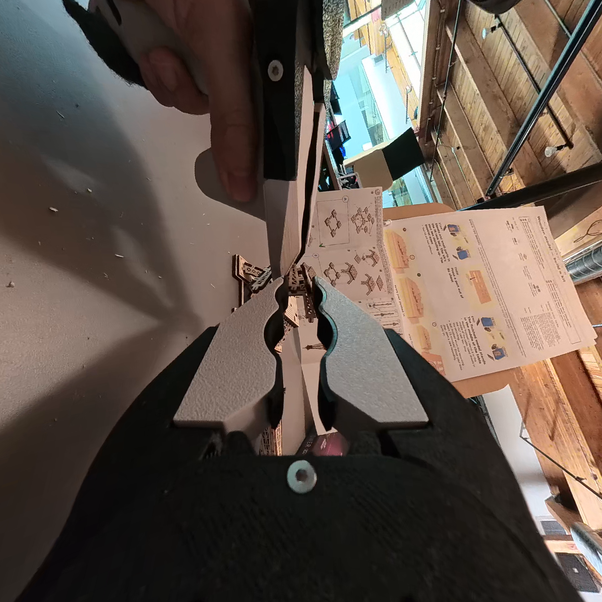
**Question:** Need the camera-distance difference: the point at (403, 211) minus the point at (193, 153). No need to be exact.
**Answer:** 9 inches

**Question:** From this vantage point, how far off is the point at (99, 5)? No need to be exact.
**Answer:** 5 inches

**Question:** Need depth of the point at (500, 381) from the camera. No need to be exact.
**Answer:** 16 inches

**Question:** Tell me how far it is between the point at (433, 26) and the point at (403, 211). No need to be exact.
**Answer:** 259 inches

**Question:** Depth estimate for the point at (225, 175), please. No need to be exact.
**Answer:** 5 inches

